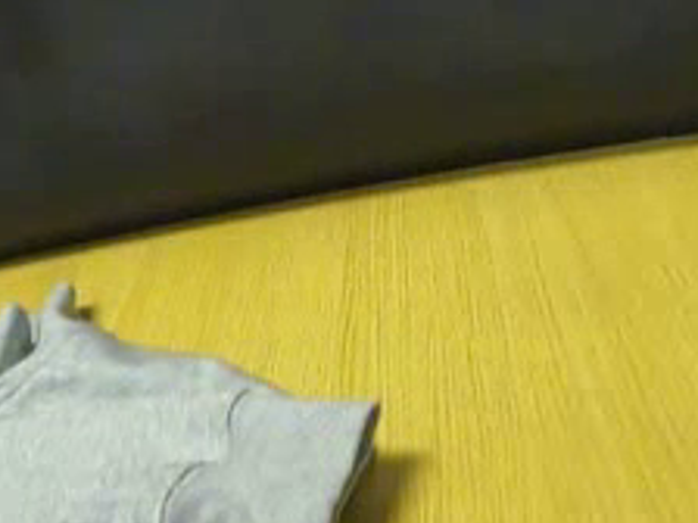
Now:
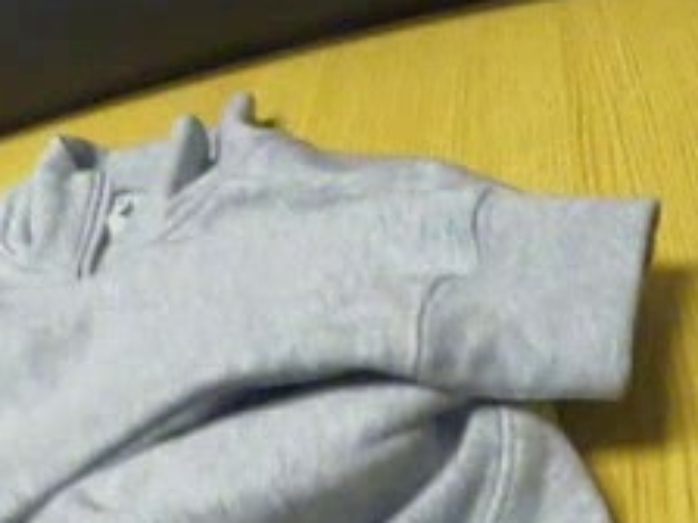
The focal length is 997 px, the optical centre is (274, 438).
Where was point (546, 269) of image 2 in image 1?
[276, 459]
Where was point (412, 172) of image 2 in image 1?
[193, 370]
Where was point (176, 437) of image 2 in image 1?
out of view
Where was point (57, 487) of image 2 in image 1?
out of view
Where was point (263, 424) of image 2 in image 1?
out of view
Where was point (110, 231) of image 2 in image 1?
out of view
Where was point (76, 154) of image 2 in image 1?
out of view
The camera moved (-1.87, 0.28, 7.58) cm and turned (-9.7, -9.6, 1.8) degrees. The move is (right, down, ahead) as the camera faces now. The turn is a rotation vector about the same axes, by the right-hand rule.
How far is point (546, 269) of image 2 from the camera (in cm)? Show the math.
Match in image 1: (276, 459)
Lens distortion: too large to triangulate
Depth ≈ 28.2 cm
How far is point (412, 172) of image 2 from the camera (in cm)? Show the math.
Match in image 1: (193, 370)
Lens distortion: too large to triangulate
Depth ≈ 38.5 cm
